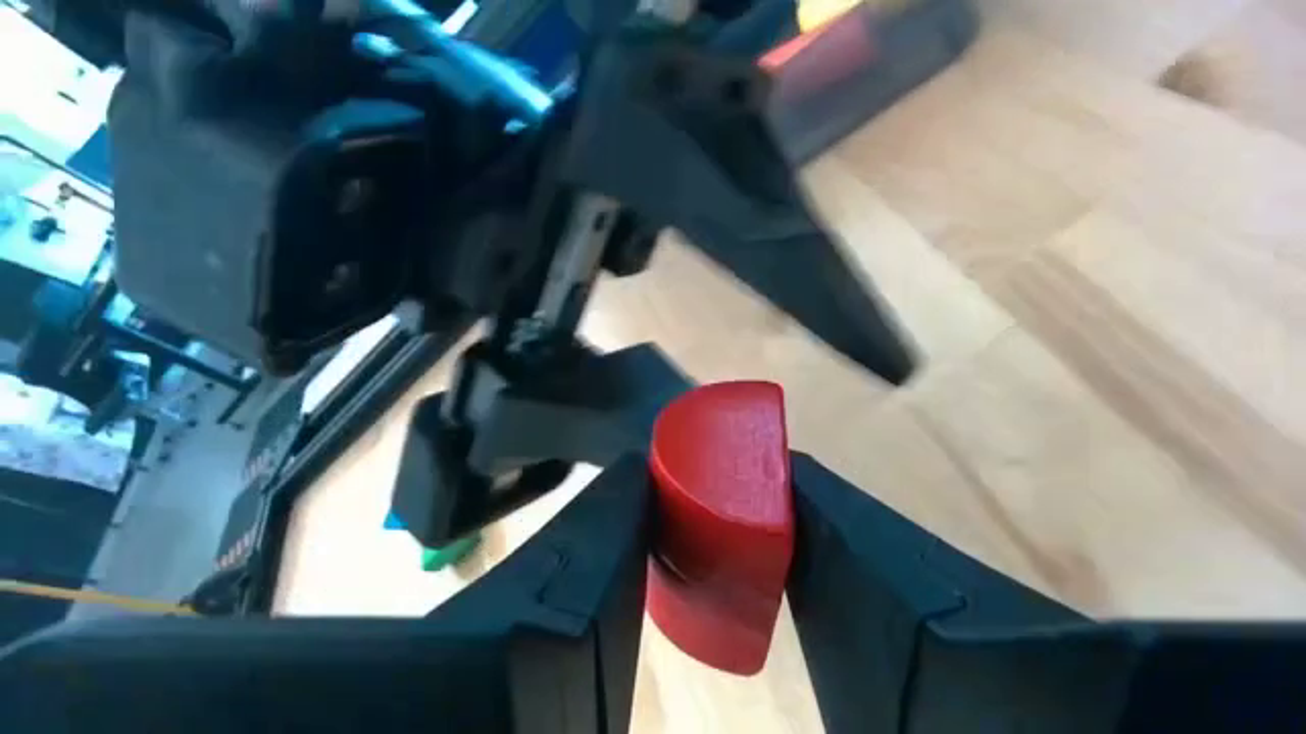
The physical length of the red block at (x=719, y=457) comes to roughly 2 inches.
